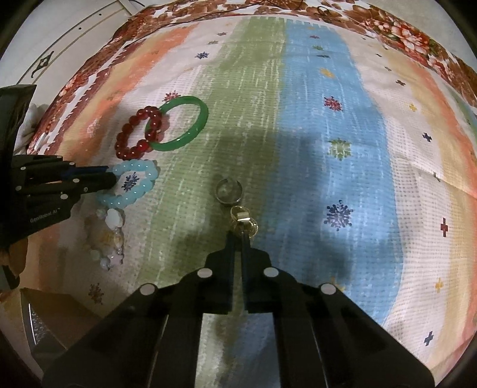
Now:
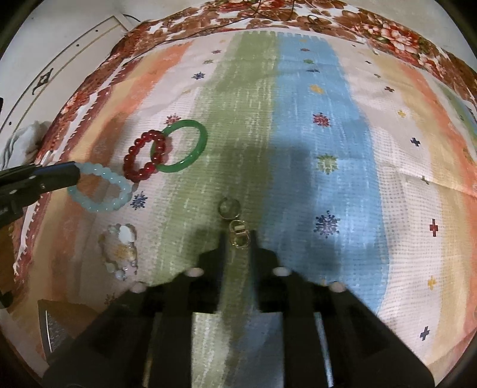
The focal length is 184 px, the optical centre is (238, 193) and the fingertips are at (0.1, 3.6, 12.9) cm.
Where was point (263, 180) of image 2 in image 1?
[269, 162]
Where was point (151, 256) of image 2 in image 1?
[138, 243]
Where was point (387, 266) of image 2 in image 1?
[400, 265]
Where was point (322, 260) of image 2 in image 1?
[332, 256]
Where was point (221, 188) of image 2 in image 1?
[221, 169]
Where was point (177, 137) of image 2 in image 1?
[175, 114]
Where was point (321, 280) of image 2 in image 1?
[330, 278]
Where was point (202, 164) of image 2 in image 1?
[201, 142]
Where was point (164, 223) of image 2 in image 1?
[155, 206]
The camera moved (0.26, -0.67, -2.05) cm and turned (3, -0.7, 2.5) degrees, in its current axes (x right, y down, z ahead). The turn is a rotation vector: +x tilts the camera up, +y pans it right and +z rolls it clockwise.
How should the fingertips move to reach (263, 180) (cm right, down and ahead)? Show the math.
Match in image 1: (269, 162)
Lens distortion: small
With the camera's turn undone = (269, 162) rotated by (-3, 0.7, -2.5) degrees = (270, 170)
Parallax in y = 170 - 180 = -10 px
Pixels from centre = 170 - 193 = -23 px
Depth = (focal length × move down - pixels from centre × move ahead) / parallax = (184 × (-0.67) - (-23) × (-2.05)) / (-10) = (-123.28 - 47.15) / (-10) = -170.43 / (-10) = 17.0 cm
Right of the camera = (x - centre x) × depth / focal length = (263 - 238) × 17.0 / 184 = 2.3 cm
Down from the camera = (y - centre y) × depth / focal length = (180 - 193) × 17.0 / 184 = -1.2 cm
Offset = (right, down, depth) - fingertips = (2.3, -1.2, 17.0) - (0.1, 3.6, 12.9) = (2.2, -4.8, 4.1) cm
Is that point where the fingertips would close? no
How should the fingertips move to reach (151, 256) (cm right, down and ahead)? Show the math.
Match in image 1: (138, 243)
Lens distortion: too large to triangulate
Estimated depth ≈ 15.1 cm
Right of the camera ≈ -8.2 cm
Down from the camera ≈ 5.9 cm
Offset = (right, down, depth) - fingertips = (-8.2, 5.9, 15.1) - (0.1, 3.6, 12.9) = (-8.3, 2.3, 2.2) cm
Is that point where the fingertips would close? no
